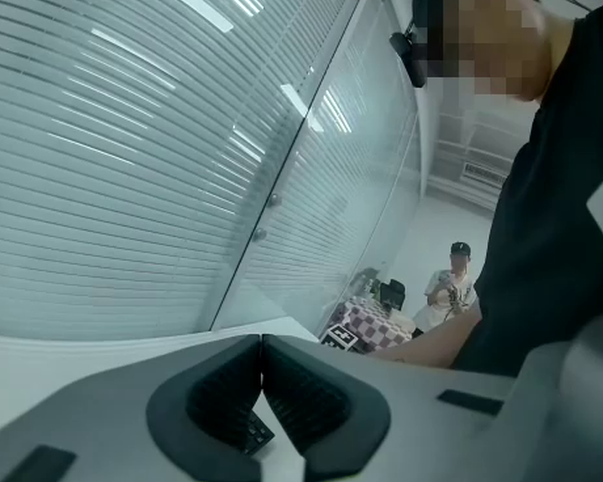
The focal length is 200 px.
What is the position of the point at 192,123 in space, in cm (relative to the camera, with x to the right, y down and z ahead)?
(-20.4, -23.2, 31.1)

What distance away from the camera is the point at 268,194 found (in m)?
0.550

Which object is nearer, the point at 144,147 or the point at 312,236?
the point at 144,147

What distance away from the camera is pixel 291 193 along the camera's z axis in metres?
0.643

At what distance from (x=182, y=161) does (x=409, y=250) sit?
404.4 centimetres

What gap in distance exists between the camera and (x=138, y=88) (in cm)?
20.6

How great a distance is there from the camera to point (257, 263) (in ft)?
2.118

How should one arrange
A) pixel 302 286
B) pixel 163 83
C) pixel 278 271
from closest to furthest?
pixel 163 83, pixel 278 271, pixel 302 286

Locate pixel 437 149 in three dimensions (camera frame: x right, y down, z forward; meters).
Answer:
(2.466, -1.584, 3.122)

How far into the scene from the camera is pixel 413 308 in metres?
3.478

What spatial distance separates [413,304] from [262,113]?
4052mm

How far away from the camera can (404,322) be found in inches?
75.21

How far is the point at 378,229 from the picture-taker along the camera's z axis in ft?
5.846

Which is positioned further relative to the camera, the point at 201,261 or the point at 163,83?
the point at 201,261

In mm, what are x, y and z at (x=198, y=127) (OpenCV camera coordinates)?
(-196, -230, 325)

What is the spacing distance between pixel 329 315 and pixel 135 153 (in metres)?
1.755

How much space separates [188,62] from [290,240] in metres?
0.619

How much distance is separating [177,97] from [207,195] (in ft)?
0.704

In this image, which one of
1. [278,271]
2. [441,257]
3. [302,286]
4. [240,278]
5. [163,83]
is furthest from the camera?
[441,257]

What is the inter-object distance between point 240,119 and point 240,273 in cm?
42.2

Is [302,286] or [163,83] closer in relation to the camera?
[163,83]

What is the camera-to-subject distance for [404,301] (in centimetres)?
355.4

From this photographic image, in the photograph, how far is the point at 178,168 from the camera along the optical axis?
329 mm
